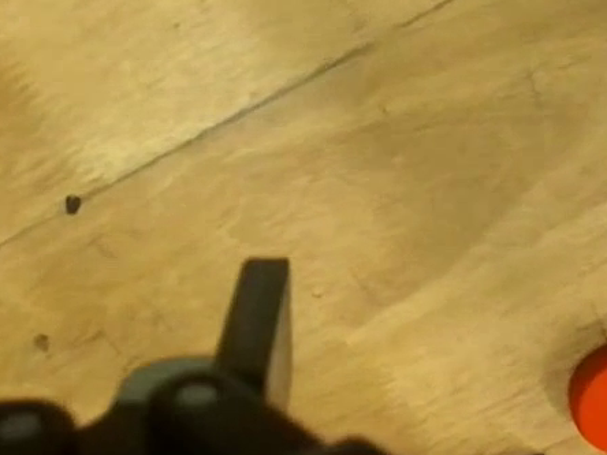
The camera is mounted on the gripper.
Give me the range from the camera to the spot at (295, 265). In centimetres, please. The camera is 29.9 centimetres from the spot at (295, 265).
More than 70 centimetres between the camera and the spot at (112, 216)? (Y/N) N
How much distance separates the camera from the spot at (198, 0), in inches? I'd estimate 10.5 inches.
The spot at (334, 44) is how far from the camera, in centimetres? It's about 27.0 centimetres away.
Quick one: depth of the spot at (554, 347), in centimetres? That's 30.9 centimetres.
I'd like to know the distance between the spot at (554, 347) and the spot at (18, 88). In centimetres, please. ~17.6 centimetres
